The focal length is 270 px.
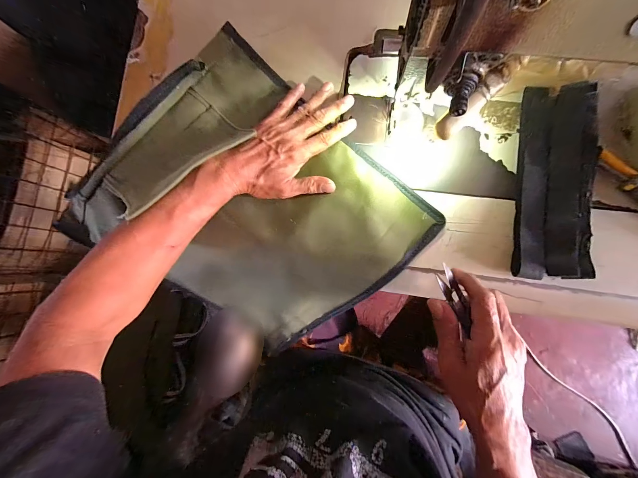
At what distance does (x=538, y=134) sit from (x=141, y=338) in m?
0.79

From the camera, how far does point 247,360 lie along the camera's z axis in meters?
0.81

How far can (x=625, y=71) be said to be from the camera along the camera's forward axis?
0.33 meters

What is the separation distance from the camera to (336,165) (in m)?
0.33

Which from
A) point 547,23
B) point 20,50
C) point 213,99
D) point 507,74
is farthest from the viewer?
point 20,50

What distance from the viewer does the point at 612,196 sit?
12.00 inches

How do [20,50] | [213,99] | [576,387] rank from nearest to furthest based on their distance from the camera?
[213,99]
[20,50]
[576,387]

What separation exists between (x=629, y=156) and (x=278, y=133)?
1.331ft

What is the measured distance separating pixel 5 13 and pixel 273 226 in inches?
33.23

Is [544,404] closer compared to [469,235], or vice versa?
[469,235]

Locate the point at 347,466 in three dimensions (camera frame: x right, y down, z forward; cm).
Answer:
(2.8, 22.3, 26.7)

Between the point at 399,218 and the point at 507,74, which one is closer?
the point at 507,74

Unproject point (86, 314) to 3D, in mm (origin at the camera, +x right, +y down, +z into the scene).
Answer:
(-217, 71, 255)

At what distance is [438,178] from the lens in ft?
1.08

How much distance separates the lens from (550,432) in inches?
36.94

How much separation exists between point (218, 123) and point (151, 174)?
10.4cm

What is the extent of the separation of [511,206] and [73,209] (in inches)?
21.66

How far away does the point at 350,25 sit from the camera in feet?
1.18

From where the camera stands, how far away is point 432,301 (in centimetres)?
26.0

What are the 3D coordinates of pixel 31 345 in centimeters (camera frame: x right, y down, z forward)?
(-24.9, 9.2, 23.6)

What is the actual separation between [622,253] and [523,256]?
105mm

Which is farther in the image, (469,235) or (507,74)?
(469,235)

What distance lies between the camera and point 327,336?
1.559ft
